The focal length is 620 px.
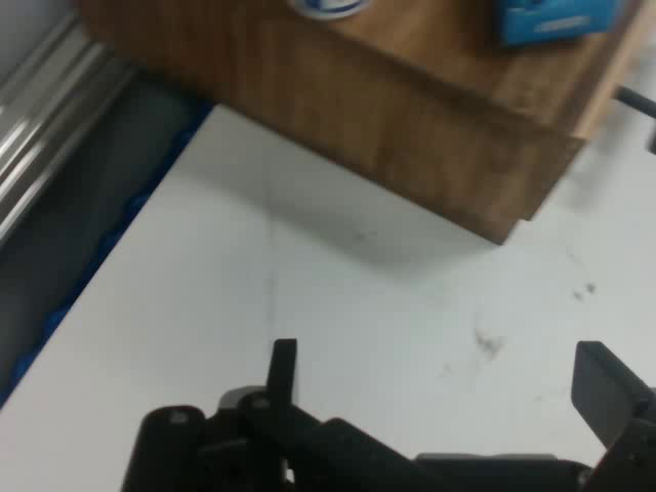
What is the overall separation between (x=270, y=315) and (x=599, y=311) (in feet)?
0.756

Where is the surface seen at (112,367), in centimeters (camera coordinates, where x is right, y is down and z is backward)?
(-14.6, 8.2, -42.1)

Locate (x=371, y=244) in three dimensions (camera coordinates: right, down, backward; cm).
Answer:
(3.2, -0.1, -45.9)

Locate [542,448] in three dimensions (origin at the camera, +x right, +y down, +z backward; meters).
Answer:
(0.136, 0.130, -0.399)

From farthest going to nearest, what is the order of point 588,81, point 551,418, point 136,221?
1. point 136,221
2. point 551,418
3. point 588,81

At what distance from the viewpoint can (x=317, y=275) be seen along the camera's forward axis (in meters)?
0.449

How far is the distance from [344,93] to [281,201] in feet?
0.342

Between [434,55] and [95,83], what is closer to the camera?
[434,55]

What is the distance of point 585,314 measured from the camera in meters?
0.436

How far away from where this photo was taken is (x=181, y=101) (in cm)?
52.3

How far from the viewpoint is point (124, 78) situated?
0.511 metres

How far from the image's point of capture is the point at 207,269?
45.0cm

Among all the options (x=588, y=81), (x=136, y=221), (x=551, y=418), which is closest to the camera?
(x=588, y=81)

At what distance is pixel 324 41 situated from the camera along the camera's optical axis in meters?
0.375

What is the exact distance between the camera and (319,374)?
418 millimetres

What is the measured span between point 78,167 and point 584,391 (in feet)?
1.433

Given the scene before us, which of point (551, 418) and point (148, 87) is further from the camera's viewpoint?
point (148, 87)

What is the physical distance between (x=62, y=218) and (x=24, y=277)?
0.052m

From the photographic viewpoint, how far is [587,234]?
1.518ft

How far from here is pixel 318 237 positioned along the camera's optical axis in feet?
1.512

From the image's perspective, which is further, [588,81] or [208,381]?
[208,381]

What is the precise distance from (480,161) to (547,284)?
0.378 feet

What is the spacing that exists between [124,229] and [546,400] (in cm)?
33.3
